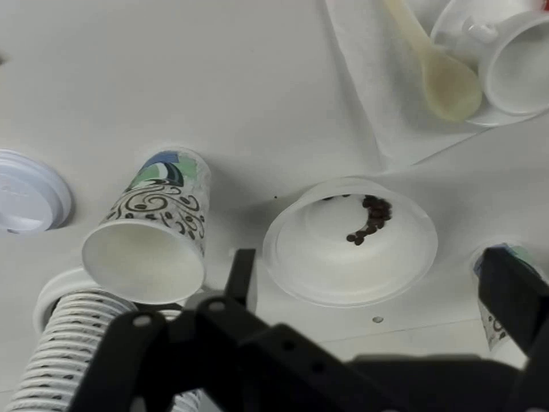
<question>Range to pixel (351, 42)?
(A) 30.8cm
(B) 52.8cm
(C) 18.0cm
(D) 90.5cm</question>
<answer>(A) 30.8cm</answer>
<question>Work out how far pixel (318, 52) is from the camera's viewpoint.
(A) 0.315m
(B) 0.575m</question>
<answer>(A) 0.315m</answer>
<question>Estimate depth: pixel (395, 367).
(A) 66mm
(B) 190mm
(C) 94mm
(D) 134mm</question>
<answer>(C) 94mm</answer>
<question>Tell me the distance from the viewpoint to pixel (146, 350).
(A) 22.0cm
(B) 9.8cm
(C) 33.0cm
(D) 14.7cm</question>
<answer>(B) 9.8cm</answer>
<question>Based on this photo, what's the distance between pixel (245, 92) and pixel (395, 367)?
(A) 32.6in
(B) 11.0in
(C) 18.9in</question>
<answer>(B) 11.0in</answer>
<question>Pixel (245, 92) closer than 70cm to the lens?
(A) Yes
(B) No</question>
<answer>(A) Yes</answer>
